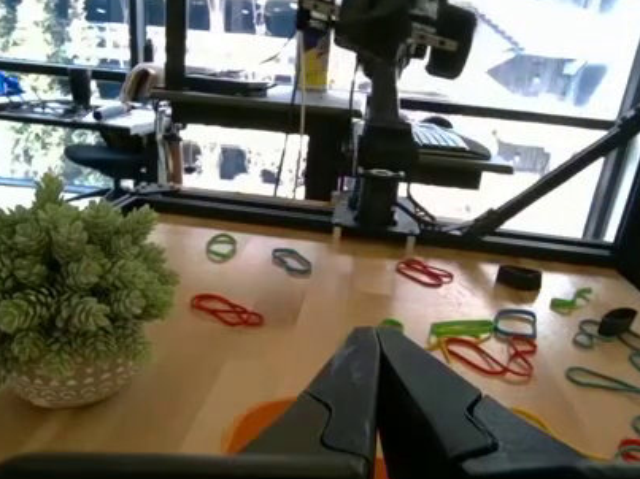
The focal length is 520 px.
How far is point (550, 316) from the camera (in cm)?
56.2
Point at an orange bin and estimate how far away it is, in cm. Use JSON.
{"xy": [254, 416], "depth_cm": 24.8}
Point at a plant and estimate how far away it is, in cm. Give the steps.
Location: (57, 281)
Edges: (9, 209), (68, 372)
Size in pixels = √((68 − 9)² + (372 − 209)²) = 173 px
Actual size ≈ 10.5 cm
Distance from the camera = focal length × actual size / size in pixels = 520 × 10.5 / 173 = 31.6 cm
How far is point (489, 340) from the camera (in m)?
0.501
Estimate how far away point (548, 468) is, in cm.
4.0
